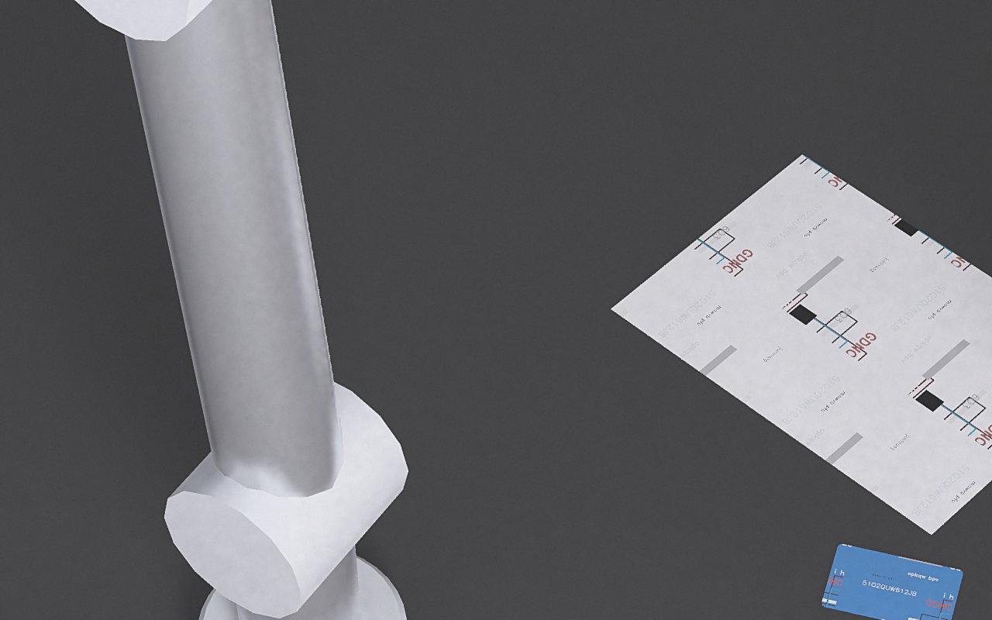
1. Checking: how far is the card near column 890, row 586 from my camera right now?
Approximately 2.29 m.
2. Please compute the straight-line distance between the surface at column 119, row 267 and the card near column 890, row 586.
Approximately 0.62 m.
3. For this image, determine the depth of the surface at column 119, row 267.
Approximately 2.50 m.
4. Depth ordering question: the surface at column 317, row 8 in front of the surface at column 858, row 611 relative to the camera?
No.
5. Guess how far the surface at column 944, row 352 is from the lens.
Approximately 2.43 m.
